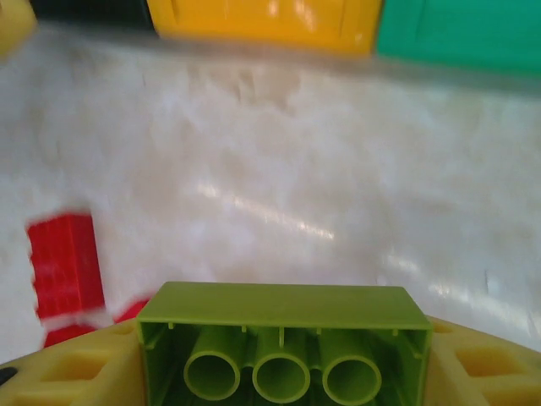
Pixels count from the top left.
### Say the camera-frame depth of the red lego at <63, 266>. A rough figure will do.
Estimated at 200 mm.

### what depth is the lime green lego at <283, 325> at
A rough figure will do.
71 mm.

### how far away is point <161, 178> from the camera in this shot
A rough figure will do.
It's about 211 mm away.

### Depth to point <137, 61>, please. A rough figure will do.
I'd estimate 225 mm.

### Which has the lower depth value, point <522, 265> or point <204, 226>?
It's point <522, 265>.

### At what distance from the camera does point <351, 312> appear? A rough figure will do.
I'd say 73 mm.

